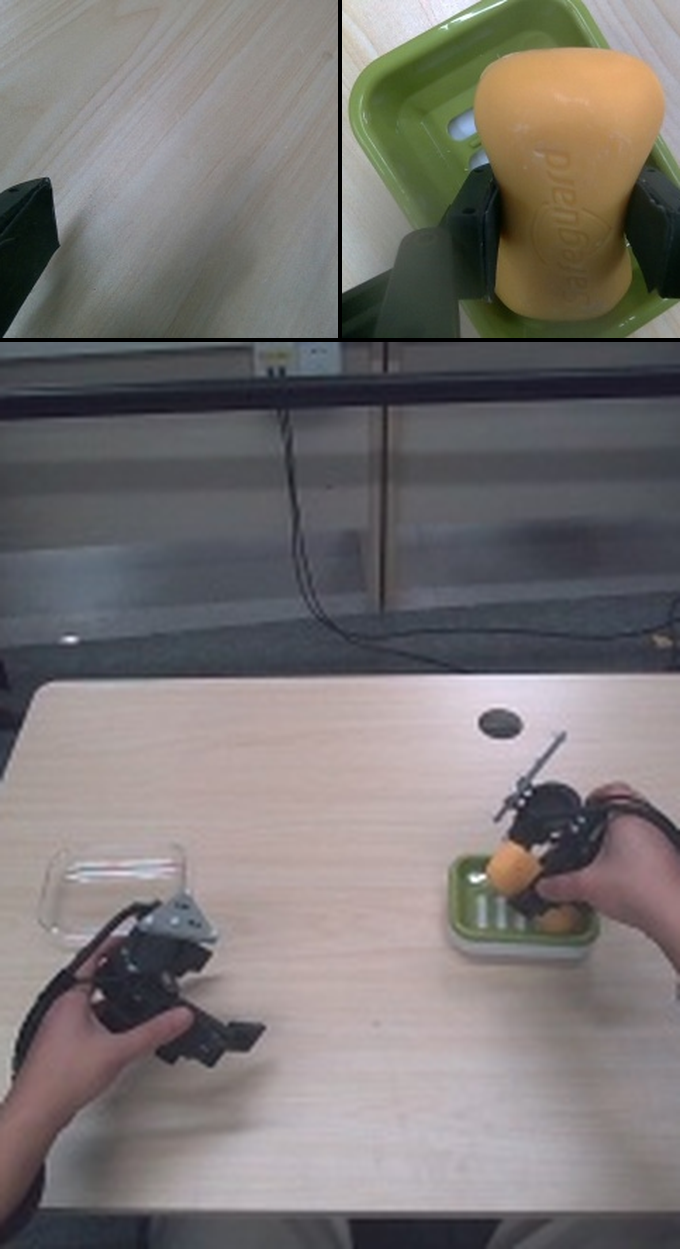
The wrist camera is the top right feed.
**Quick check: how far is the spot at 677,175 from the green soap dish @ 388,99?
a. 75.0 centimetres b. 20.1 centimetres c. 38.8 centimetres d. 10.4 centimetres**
d.

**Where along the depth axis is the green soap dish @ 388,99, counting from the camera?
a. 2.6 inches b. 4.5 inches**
b.

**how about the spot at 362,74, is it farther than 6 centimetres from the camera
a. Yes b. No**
a.

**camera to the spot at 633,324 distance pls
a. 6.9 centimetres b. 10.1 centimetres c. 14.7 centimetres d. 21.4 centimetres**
b.

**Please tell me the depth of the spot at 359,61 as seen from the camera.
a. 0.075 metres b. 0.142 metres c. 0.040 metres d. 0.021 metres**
b.

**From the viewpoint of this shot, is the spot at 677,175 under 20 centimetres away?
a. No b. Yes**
b.

